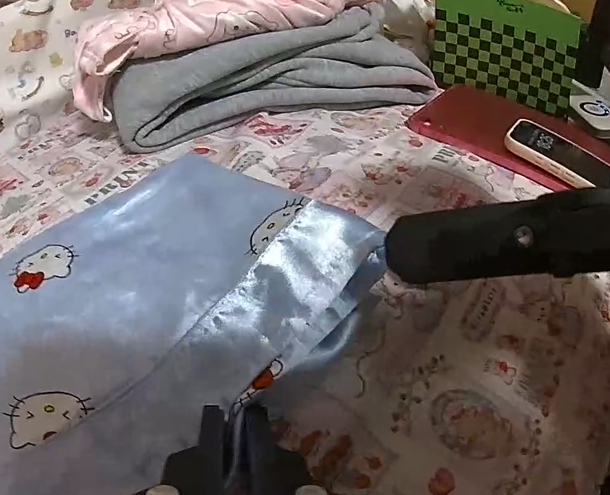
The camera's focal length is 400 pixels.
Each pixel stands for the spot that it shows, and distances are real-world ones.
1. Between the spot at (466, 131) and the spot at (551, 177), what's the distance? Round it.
around 8 centimeters
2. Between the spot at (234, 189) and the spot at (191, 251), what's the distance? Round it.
around 4 centimeters
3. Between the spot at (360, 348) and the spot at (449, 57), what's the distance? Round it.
around 40 centimeters
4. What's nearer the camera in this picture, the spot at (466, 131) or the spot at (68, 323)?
the spot at (68, 323)
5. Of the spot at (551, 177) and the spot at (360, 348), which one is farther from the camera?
the spot at (551, 177)
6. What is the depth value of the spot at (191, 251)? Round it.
around 16 centimeters
